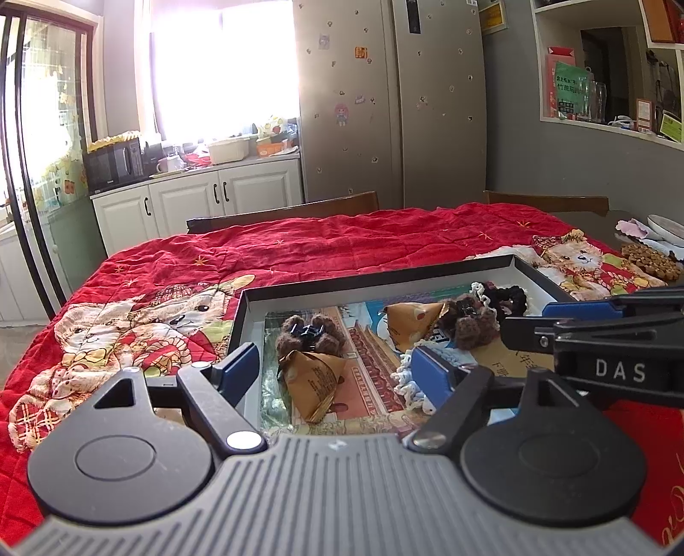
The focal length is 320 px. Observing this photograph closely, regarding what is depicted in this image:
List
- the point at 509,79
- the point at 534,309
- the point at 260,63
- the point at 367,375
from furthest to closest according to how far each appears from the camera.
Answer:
1. the point at 260,63
2. the point at 509,79
3. the point at 534,309
4. the point at 367,375

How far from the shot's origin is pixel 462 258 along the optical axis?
0.434 metres

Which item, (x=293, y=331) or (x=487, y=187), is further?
(x=487, y=187)

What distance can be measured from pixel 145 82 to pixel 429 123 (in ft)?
6.313

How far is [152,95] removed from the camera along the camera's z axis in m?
1.718

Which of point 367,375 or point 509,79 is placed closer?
point 367,375

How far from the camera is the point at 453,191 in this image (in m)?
1.478

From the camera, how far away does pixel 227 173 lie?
5.381ft

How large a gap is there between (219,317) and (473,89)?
154.2 cm

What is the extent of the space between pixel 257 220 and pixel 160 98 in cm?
185.3

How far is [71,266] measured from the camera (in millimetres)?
1502

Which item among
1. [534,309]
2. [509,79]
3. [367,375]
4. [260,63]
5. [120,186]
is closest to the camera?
[367,375]

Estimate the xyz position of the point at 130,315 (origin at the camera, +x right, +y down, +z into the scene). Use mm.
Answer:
(-271, 57, 346)

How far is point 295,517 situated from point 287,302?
0.955 ft

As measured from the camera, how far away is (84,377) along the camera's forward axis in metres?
0.240

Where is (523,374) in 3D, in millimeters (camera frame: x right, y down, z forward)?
(155, 86, 224)

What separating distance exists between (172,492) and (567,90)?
1.449 metres

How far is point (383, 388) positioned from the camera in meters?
0.232

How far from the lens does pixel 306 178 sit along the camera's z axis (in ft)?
4.482

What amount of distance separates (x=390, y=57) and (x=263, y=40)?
42.52 inches

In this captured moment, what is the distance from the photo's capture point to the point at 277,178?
169.1cm

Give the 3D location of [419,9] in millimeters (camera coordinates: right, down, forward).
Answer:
(370, -1213, 1065)

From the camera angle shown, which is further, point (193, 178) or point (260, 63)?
point (260, 63)
